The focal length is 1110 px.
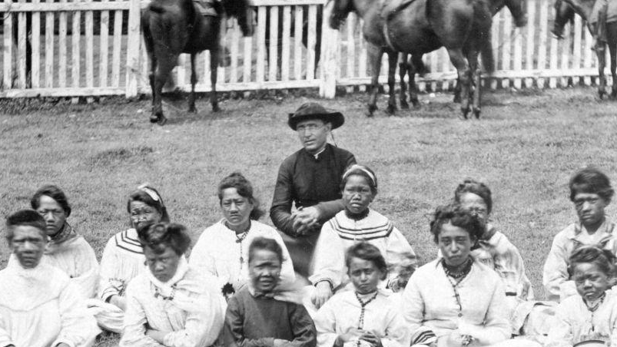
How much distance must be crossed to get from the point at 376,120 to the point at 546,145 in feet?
7.82

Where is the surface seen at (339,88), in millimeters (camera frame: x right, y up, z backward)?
(418, 1153, -15141)

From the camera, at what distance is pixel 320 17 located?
15.1m

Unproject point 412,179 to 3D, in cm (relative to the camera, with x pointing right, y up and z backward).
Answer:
(102, -6, -1083)

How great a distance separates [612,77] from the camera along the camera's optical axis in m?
14.5

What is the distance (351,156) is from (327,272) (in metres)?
1.05

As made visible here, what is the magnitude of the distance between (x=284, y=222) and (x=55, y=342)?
1.98 metres

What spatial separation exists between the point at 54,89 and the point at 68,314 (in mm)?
8383

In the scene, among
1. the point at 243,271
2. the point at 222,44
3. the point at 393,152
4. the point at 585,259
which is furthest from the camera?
the point at 222,44

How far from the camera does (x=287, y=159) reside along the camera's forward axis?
8.06 meters

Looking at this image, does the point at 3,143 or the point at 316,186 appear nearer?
the point at 316,186

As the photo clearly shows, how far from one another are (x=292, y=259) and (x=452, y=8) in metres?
6.17

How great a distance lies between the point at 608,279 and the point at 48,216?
355 cm

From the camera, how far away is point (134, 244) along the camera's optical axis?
24.7ft

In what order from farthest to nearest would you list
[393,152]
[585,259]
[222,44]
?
[222,44] → [393,152] → [585,259]

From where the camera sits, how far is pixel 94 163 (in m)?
11.5

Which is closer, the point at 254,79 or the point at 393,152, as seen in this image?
the point at 393,152

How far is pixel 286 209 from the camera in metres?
7.94

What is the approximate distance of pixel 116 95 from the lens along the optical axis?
1466 centimetres

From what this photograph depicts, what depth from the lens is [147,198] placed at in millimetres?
7299

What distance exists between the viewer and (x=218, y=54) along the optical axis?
46.4ft

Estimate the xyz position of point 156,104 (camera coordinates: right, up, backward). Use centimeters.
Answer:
(-185, 83, -1354)

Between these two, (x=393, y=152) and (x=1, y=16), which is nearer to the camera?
(x=393, y=152)
